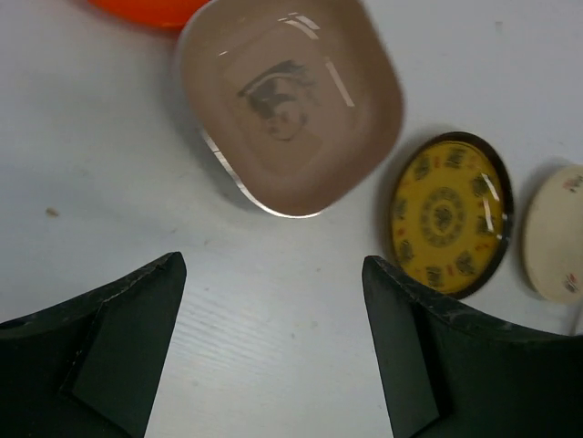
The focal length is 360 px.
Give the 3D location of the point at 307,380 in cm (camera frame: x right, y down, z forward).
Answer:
(1.9, 12.8, 28.9)

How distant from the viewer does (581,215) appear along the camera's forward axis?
40.8 cm

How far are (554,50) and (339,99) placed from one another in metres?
0.270

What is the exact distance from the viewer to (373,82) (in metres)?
0.266

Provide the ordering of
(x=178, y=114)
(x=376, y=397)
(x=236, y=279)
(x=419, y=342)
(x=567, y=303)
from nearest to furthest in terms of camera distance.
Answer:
(x=419, y=342) → (x=178, y=114) → (x=236, y=279) → (x=376, y=397) → (x=567, y=303)

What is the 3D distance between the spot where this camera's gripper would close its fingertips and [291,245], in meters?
0.124

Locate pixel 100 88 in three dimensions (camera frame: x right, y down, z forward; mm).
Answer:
(-112, -82, 215)

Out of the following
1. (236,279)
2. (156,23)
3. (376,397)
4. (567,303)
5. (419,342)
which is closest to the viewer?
(419,342)

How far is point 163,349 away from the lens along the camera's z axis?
0.126m

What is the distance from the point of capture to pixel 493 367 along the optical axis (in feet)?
0.178

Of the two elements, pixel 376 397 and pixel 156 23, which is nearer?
pixel 156 23

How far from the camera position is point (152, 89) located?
0.226 m

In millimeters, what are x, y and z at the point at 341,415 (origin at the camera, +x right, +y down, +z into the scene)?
(49, 165, 305)

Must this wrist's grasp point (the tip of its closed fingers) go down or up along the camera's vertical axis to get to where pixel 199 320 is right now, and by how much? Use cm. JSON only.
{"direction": "down", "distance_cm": 5.2}

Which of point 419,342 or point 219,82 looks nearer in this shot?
point 419,342

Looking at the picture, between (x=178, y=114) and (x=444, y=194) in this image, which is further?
(x=444, y=194)

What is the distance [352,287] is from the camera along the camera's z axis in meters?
0.298

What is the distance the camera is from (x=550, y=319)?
406 mm

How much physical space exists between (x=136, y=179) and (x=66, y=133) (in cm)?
4.6

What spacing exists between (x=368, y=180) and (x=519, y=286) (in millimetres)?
228

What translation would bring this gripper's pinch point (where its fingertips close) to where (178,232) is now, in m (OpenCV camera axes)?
(-0.066, -0.010, 0.091)

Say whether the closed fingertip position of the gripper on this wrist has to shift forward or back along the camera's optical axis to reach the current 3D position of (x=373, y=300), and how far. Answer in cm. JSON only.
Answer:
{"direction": "back", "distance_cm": 2.0}

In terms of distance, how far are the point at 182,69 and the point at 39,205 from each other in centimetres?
11.6

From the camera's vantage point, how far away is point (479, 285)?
0.335m

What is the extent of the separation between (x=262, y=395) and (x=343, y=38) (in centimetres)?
27.6

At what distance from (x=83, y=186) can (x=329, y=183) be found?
162mm

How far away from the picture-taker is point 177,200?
0.782 feet
